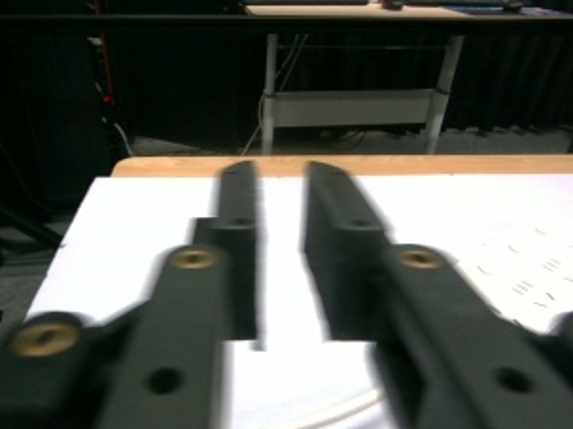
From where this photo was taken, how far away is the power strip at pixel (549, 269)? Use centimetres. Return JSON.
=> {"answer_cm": 30.6}
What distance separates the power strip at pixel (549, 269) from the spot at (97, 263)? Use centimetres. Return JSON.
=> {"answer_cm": 34.0}
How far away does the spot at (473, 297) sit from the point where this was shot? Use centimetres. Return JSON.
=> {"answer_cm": 6.9}
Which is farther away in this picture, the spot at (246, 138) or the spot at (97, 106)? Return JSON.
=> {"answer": "spot at (246, 138)"}
